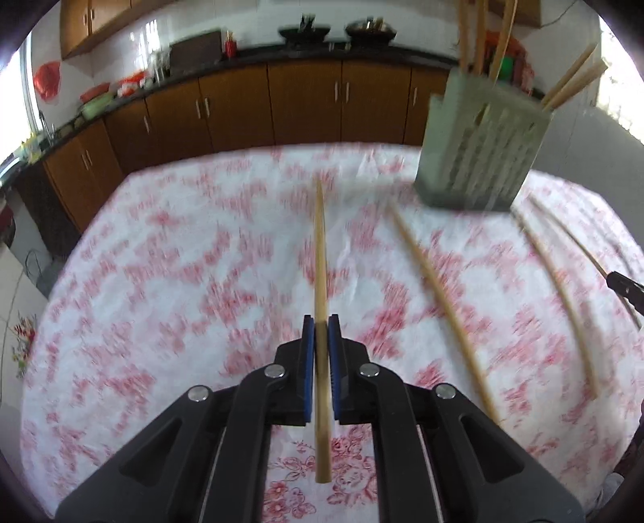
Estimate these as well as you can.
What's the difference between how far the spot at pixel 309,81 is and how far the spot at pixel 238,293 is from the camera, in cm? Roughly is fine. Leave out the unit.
84
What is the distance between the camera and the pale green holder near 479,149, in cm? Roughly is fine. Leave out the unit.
18
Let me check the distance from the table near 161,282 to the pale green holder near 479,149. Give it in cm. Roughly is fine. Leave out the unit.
30
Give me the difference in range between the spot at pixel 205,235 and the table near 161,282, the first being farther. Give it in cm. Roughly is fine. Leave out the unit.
4
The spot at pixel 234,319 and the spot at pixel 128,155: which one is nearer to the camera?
spot at pixel 234,319
